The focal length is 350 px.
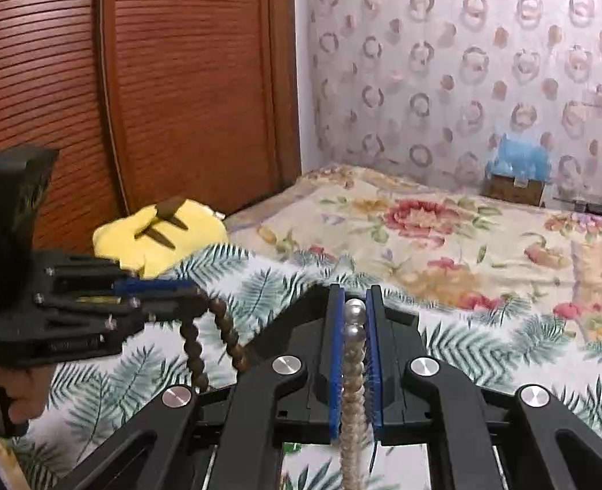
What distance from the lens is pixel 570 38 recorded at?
1.227m

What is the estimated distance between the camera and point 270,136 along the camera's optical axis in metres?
1.453

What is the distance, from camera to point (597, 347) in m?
0.553

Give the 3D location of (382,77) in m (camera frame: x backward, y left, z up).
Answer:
(-1.971, -0.486, 1.033)

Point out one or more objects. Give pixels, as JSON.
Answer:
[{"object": "pearl necklace", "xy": [354, 396]}]

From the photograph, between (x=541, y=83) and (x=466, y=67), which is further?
(x=466, y=67)

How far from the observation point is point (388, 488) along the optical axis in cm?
23.5

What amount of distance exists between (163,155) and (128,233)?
381mm

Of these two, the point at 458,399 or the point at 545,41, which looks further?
the point at 545,41

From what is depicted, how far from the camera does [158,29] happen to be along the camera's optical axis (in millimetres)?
868

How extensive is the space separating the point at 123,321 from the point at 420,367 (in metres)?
0.159

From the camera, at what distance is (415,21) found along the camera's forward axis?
5.534 feet

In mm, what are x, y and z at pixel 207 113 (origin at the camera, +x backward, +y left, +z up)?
(-1144, 339, 446)

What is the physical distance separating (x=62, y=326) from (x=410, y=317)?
296 millimetres

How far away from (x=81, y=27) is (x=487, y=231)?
4.689ft

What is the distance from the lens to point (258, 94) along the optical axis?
1.325 metres

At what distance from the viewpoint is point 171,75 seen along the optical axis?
0.974 meters

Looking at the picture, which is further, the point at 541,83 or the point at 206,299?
the point at 541,83
